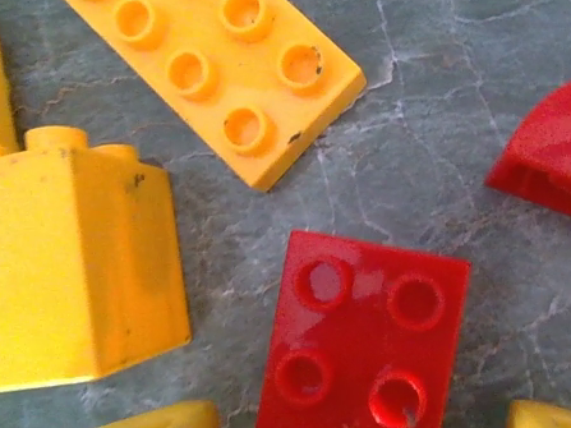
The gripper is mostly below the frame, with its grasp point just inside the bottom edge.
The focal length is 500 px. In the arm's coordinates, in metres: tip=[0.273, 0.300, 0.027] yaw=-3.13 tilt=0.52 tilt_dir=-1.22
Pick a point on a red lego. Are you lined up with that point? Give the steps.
Red lego: at (350, 395)
Spot straight below the gripper: (363, 425)
Gap right in the picture ≈ 0.000 m
Gap up in the picture ≈ 0.008 m
Picture right, in the arm's axes = (cos(yaw), sin(yaw)) = (cos(-3.13), sin(-3.13)) = (-1.000, -0.012)
Picture up, in the arm's axes = (-sin(yaw), cos(yaw)) = (0.012, -1.000)
Move = gap right × picture right + gap up × picture up = 0.000 × (-1.000, -0.012) + 0.008 × (0.012, -1.000) = (0.000, -0.008) m
Target = tip + move = (0.273, 0.300) + (0.000, -0.008) = (0.273, 0.292) m
Length of the move = √(0.000² + (-0.008)²) = 0.008 m
Lined up (within 0.02 m)? 0.008 < 0.02, so yes
